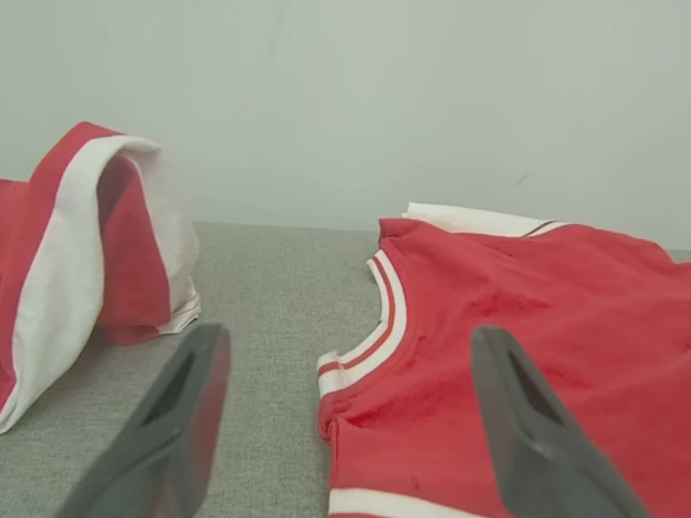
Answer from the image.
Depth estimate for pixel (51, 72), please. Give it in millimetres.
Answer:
Roughly 567mm.
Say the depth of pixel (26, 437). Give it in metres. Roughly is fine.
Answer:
Its depth is about 0.24m.
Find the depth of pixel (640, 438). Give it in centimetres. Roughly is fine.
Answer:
Roughly 25cm.
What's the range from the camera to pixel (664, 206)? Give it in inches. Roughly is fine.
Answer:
The camera is 27in from pixel (664, 206).
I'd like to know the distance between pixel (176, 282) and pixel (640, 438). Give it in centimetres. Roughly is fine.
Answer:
It's about 22cm.
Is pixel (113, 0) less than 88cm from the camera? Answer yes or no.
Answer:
Yes
